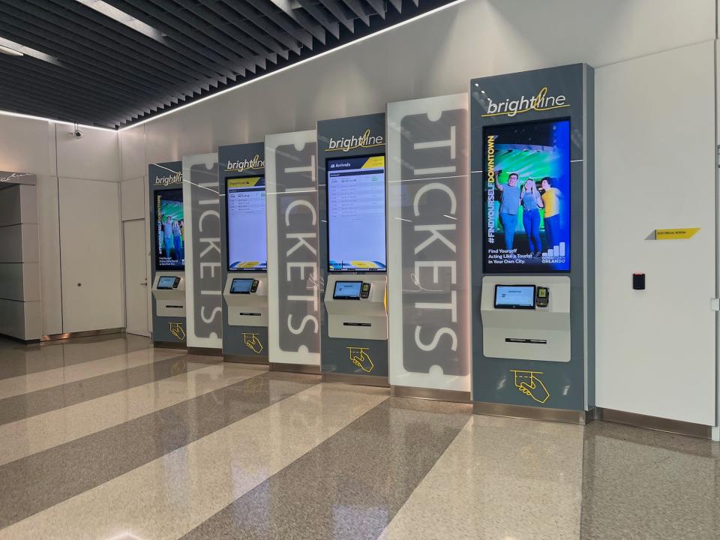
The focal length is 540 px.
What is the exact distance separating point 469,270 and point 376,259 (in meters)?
1.10

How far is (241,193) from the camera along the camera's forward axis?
6.88 m

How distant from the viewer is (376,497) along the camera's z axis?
317 cm

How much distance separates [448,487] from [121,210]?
915 cm

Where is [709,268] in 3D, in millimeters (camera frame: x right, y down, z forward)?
(2598, -8, 3986)

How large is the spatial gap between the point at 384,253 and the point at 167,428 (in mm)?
2664

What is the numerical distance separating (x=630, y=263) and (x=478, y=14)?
2917 millimetres

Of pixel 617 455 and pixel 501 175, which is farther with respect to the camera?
pixel 501 175

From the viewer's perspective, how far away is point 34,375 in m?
6.77

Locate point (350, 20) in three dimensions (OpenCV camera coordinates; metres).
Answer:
(-0.11, -2.85, 6.13)

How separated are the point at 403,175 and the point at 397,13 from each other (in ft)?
6.86

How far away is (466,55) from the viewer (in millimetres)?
5555

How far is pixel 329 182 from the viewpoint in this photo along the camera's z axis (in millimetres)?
5859

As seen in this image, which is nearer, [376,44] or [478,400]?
[478,400]

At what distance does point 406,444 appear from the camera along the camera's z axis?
4.07m

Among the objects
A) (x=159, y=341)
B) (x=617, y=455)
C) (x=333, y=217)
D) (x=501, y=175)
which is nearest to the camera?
(x=617, y=455)

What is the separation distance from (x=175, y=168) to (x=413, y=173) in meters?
4.38

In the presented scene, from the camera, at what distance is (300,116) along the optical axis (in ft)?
22.9

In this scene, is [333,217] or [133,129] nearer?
[333,217]

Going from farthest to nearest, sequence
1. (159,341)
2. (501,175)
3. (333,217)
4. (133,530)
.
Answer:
(159,341) > (333,217) > (501,175) > (133,530)

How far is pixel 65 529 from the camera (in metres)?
2.88

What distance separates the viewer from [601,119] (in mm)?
4457

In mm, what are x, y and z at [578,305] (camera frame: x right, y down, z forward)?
(1784, 291, 4371)
